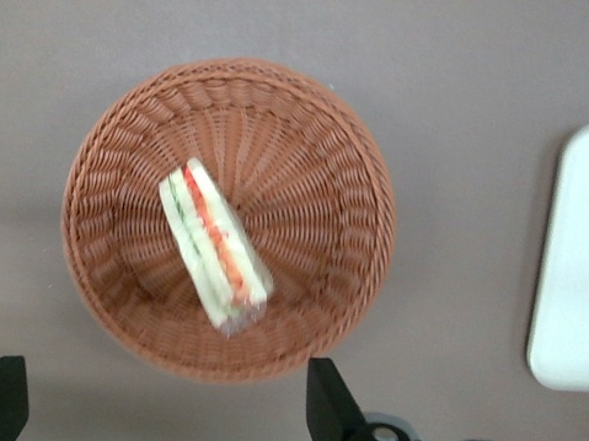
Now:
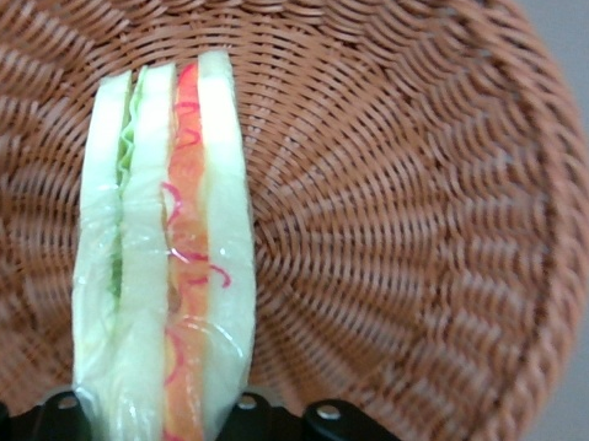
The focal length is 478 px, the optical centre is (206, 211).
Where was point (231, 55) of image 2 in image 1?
[196, 133]
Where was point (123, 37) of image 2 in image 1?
[142, 144]
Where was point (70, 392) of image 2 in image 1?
on the gripper
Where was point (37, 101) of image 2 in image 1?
[113, 189]
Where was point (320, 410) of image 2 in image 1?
on the gripper
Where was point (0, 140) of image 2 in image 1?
[104, 215]
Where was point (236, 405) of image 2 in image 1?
on the gripper
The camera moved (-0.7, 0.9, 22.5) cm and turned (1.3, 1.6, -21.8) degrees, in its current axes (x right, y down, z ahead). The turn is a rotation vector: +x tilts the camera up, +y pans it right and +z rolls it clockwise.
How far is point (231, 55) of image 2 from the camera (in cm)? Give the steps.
Same point in image 1: (196, 133)
Lens distortion: small
Without the rotation = (196, 133) rotated by (-1.3, -1.6, 21.8) degrees = (211, 143)
Shift in y = 143 - 55 = 88 px
Pixels from centre = 143 - 211 = -68 px
Depth = (focal length · move down - pixels from centre · move ahead) / shift = (478 · 0.9 - (-68) · 22.5) / 88 = (430.2 - (-1530)) / 88 = 1960.2 / 88 = 22.3 cm
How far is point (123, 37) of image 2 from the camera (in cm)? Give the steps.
Same point in image 1: (142, 144)
Lens distortion: small
Without the rotation = (142, 144) rotated by (-1.3, -1.6, 21.8) degrees = (156, 133)
Shift in y = 133 - 37 = 96 px
Pixels from centre = 133 - 211 = -78 px
Depth = (focal length · move down - pixels from centre · move ahead) / shift = (478 · 0.9 - (-78) · 22.5) / 96 = (430.2 - (-1755)) / 96 = 2185.2 / 96 = 22.8 cm
